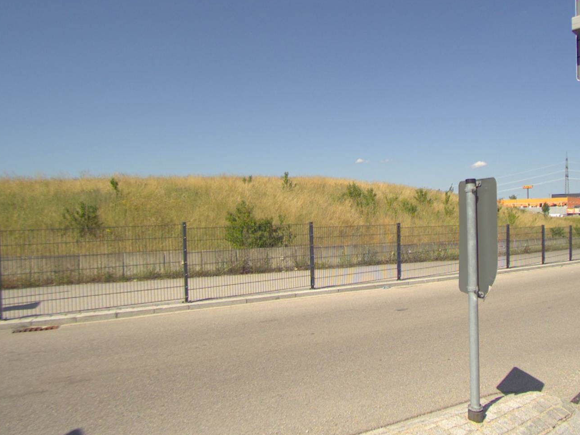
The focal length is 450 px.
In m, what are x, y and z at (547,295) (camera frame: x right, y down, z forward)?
(5.25, 1.53, 8.56)

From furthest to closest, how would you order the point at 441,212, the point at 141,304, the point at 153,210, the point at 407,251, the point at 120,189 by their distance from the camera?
1. the point at 441,212
2. the point at 120,189
3. the point at 153,210
4. the point at 407,251
5. the point at 141,304

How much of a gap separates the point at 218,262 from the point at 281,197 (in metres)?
11.5

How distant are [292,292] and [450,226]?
22380mm

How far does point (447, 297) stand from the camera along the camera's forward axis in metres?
8.27

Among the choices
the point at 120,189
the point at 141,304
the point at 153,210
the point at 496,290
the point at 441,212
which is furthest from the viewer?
the point at 441,212

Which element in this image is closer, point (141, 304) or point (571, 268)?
point (141, 304)

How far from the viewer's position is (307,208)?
883 inches

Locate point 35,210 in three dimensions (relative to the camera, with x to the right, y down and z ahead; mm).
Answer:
(-9430, -260, 17832)

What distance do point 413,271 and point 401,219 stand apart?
1414 cm

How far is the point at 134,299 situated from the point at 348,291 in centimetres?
406

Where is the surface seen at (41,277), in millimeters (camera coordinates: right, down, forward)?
(-5878, 1396, 11389)

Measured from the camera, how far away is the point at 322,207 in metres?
23.9

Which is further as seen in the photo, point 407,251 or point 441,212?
point 441,212

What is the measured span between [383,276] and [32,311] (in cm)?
777

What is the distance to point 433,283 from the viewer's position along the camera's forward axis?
10.0m

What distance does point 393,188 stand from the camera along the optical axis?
38690 millimetres

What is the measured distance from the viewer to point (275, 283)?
10.7 metres

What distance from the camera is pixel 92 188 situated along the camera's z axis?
21.5 metres

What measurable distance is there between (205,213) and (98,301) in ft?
36.8

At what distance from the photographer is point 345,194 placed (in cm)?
2651

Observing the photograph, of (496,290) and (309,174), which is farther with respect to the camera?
(309,174)

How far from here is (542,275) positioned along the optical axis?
11717 millimetres
